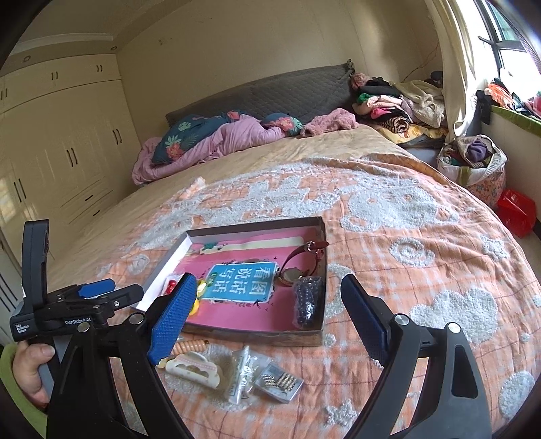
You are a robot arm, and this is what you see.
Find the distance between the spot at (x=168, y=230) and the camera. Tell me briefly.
Roughly 572 mm.
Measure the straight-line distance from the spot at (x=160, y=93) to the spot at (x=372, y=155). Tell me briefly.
roughly 2669 mm
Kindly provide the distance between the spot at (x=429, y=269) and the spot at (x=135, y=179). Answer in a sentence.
That's roughly 1955 mm.
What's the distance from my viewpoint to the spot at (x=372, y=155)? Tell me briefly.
680 mm.
